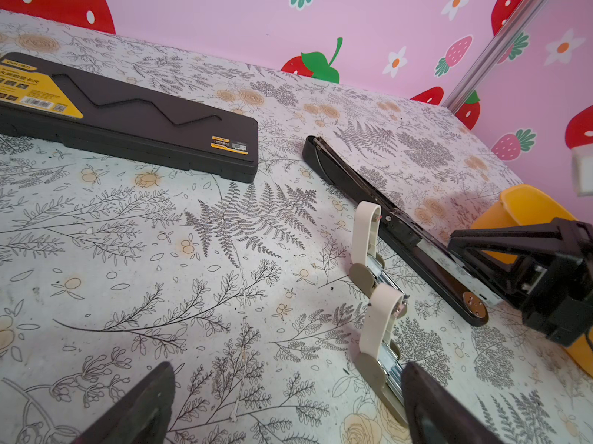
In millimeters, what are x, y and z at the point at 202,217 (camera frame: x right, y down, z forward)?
(-91, -4, 236)

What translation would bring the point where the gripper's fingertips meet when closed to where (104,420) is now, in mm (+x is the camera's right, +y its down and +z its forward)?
(-48, -5, -29)

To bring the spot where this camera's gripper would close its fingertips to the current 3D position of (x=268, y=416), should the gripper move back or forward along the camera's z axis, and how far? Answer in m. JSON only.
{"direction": "forward", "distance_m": 0.070}

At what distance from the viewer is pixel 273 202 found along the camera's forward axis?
27.9 cm

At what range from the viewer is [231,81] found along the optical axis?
0.406 m

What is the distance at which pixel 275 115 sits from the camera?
392 mm

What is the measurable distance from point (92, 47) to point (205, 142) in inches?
9.39

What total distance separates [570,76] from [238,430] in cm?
86.9

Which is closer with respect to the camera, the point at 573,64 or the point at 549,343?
the point at 549,343

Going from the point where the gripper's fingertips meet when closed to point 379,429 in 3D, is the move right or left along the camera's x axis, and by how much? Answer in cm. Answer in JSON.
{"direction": "right", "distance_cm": 6.5}

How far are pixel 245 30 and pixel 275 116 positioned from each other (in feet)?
0.643

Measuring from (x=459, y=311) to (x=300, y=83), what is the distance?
1.454 feet

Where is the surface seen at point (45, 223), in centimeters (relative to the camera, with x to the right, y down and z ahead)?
(-19.2, 0.1, 18.4)

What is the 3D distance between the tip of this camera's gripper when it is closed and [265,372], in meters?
0.099

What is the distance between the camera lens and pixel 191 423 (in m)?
0.145

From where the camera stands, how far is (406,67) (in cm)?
64.3

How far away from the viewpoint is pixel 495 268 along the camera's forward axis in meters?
0.263

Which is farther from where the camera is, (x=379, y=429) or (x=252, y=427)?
(x=379, y=429)

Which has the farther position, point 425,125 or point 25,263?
point 425,125

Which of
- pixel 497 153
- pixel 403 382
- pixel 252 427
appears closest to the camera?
pixel 403 382

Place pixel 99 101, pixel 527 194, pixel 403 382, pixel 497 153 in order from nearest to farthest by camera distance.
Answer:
pixel 403 382
pixel 99 101
pixel 527 194
pixel 497 153

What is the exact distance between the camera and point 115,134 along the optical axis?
229 millimetres

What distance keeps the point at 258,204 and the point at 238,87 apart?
0.232 m

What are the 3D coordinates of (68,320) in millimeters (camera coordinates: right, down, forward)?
(-148, 60, 154)

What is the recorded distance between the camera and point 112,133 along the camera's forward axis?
0.749 ft

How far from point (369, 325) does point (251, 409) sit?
96 mm

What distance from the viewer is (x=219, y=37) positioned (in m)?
0.453
